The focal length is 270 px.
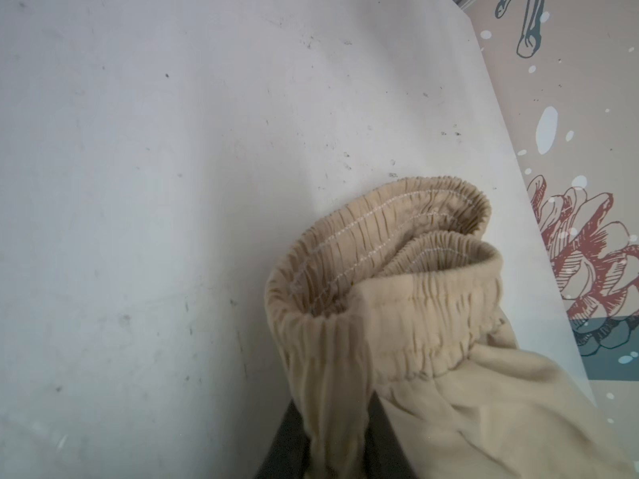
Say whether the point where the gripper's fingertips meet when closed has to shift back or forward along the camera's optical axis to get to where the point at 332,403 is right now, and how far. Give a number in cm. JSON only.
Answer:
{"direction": "back", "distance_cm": 2.7}

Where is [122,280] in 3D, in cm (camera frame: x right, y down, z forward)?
(-6.0, 1.2, 8.7)

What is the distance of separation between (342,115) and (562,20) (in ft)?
1.511

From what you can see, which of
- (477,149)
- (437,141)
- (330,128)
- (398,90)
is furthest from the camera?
(477,149)

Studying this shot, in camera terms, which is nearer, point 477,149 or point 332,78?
point 332,78

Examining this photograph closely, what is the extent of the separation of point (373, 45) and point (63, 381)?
0.259 meters

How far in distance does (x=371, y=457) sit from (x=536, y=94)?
546 mm

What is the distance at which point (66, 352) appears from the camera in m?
0.077

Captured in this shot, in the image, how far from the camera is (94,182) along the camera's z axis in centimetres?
8.8

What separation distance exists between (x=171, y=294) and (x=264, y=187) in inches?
2.18

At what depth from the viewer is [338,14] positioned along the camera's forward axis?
0.196m

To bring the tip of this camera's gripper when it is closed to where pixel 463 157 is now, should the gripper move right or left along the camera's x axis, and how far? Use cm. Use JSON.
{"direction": "right", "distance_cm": 15.3}

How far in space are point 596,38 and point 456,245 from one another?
17.99 inches

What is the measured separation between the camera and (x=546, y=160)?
403 millimetres

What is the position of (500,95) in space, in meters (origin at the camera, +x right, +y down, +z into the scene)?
(0.312, -0.232, 0.439)

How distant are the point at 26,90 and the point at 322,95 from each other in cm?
12.6

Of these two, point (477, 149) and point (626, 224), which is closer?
point (477, 149)

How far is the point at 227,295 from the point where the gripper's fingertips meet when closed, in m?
0.050

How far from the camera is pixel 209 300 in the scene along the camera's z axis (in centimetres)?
10.1

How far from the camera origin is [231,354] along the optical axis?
101 mm

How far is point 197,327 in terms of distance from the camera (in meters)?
0.097

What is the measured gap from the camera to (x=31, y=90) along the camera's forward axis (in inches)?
3.34

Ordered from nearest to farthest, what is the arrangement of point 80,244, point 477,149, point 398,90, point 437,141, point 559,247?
point 80,244
point 398,90
point 437,141
point 477,149
point 559,247

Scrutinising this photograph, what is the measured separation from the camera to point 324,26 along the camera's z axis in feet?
0.597

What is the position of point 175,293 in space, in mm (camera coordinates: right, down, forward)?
(-48, 17, 95)

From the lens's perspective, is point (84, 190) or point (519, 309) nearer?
point (84, 190)

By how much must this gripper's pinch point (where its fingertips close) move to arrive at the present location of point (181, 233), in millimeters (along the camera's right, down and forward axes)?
(-54, -51, 5)
